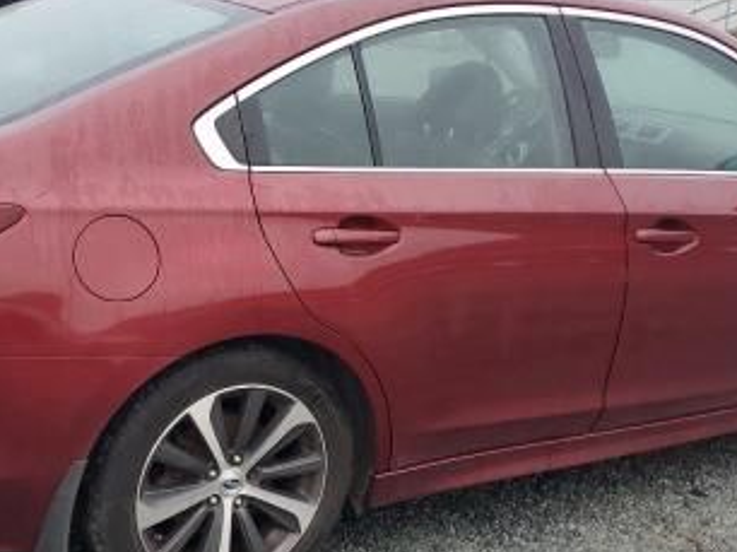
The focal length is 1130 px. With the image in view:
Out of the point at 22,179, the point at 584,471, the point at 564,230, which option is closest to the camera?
the point at 22,179

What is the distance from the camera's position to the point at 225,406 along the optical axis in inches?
104

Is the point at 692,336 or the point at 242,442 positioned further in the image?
the point at 692,336

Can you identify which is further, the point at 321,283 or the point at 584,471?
the point at 584,471

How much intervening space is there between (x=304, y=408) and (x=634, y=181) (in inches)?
46.3

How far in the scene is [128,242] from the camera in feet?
7.97

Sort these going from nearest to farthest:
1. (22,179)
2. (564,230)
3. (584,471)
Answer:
(22,179) → (564,230) → (584,471)

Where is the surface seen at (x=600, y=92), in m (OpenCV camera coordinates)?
(0.66, -0.52, 3.25)

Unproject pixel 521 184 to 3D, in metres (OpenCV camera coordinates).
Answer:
(0.40, -0.24, 3.01)

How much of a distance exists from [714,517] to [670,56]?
4.67 ft

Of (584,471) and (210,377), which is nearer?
(210,377)

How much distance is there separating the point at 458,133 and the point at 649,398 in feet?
3.37

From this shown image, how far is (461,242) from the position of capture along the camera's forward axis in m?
2.87

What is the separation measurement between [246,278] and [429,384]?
0.63 m

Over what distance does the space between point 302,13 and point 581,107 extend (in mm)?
860

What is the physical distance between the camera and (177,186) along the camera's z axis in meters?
2.51

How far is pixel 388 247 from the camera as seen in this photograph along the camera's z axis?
9.05 ft

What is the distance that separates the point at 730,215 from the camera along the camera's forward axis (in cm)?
337

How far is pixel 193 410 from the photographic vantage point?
101 inches

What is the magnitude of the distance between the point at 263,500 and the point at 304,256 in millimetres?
620

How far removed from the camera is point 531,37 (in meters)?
3.19

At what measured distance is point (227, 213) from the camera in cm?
255

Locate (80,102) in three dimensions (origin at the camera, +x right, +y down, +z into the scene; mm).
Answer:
(-648, -390, 2538)
